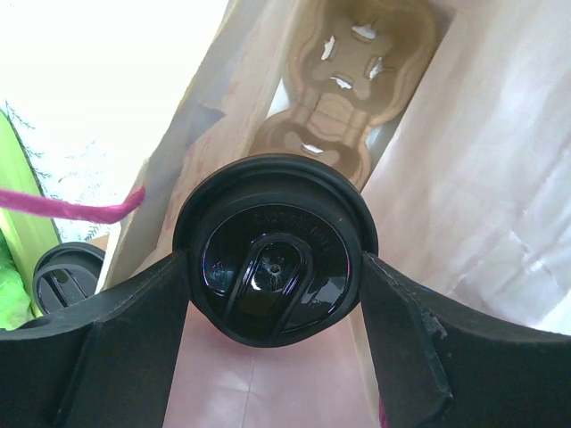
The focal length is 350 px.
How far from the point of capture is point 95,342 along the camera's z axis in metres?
0.070

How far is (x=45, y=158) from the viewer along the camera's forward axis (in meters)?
0.386

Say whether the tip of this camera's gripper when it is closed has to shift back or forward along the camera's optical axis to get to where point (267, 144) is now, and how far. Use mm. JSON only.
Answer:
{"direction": "forward", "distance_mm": 170}

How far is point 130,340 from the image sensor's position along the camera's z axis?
87 mm

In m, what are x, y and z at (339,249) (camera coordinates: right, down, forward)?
(0.024, 0.012, 0.136)

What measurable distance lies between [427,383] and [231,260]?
8.2cm

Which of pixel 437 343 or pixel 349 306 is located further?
pixel 349 306

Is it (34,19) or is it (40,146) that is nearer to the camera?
(34,19)

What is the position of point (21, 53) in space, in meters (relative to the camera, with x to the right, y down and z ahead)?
(-0.267, -0.170, 0.359)

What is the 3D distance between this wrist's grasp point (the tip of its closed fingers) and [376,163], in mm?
213

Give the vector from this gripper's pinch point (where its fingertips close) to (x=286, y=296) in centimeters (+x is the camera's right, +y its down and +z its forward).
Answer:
(0.5, 1.4, -0.6)

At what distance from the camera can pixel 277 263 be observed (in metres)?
0.141

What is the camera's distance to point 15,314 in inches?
12.12

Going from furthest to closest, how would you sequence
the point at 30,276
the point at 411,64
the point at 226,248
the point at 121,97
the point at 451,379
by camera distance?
the point at 121,97
the point at 30,276
the point at 411,64
the point at 226,248
the point at 451,379

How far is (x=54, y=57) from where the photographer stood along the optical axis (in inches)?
14.02

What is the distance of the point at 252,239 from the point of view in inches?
5.35

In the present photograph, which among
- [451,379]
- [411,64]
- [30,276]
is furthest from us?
[30,276]

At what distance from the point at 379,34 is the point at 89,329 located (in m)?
0.329

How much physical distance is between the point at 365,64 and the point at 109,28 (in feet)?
0.828

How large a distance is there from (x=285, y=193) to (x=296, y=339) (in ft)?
0.205

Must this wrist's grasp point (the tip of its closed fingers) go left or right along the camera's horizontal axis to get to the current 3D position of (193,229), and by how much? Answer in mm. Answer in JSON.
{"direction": "left", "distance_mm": 33}

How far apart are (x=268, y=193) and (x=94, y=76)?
0.325 meters

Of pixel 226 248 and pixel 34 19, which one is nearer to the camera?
pixel 226 248

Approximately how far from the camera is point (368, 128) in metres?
0.322

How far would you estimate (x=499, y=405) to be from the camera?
0.190 feet

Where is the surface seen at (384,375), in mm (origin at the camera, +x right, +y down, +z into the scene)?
(34, 50, 110)

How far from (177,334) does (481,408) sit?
97 mm
